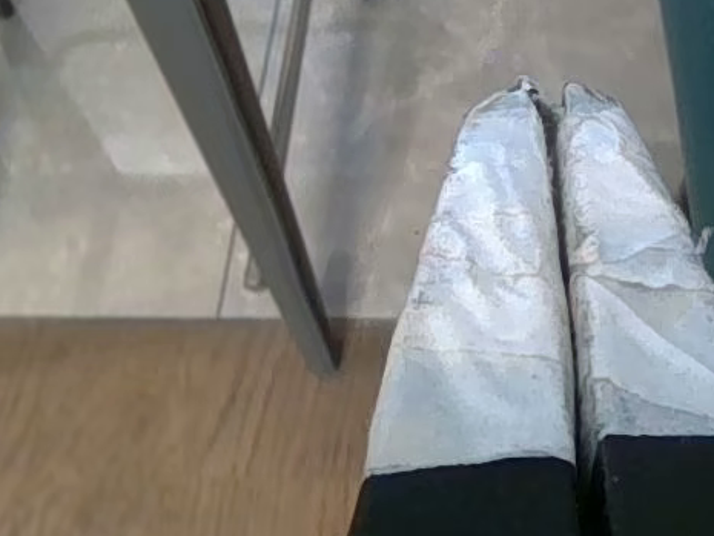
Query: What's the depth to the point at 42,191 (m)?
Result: Roughly 0.973 m from the viewpoint.
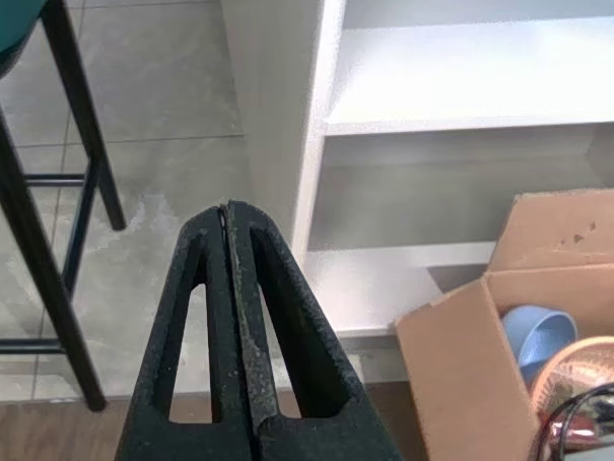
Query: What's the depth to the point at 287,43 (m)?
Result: Roughly 0.722 m from the viewpoint.
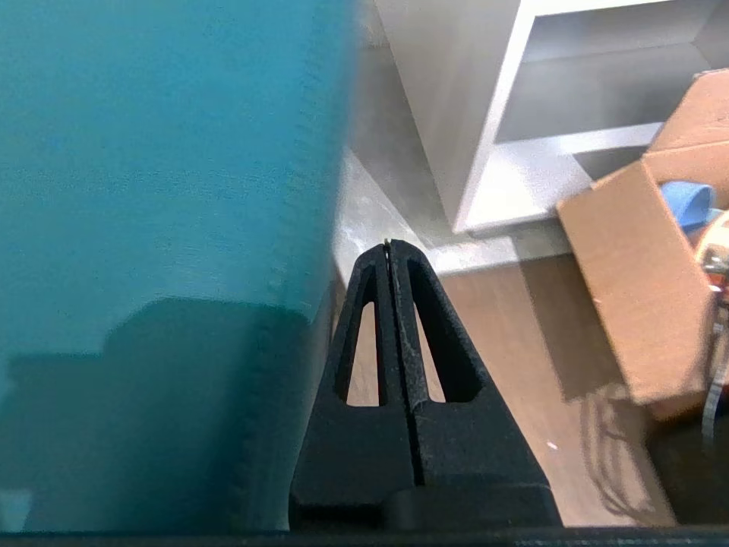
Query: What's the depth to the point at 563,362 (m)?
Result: Roughly 0.751 m from the viewpoint.
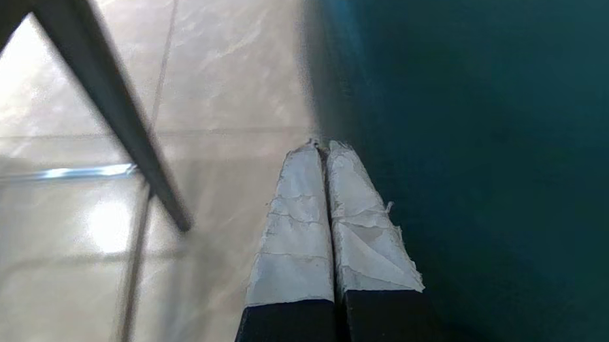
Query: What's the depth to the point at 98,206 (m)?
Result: Roughly 0.809 m from the viewpoint.
